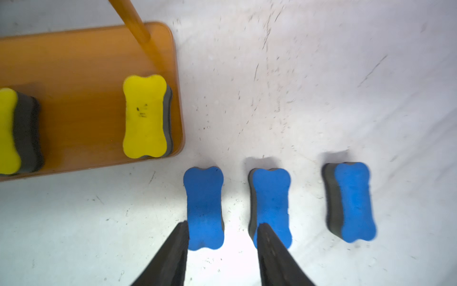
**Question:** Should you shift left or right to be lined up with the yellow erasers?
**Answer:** In this image, the yellow erasers sit on the gripper's left.

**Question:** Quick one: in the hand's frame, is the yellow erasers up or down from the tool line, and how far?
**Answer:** The gripper-frame vertical offset from the gripper line to the yellow erasers comes out to 4.2 centimetres up.

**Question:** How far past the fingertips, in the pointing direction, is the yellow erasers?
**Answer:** The fingertips would draw level with the yellow erasers after a forward move of 7.4 centimetres.

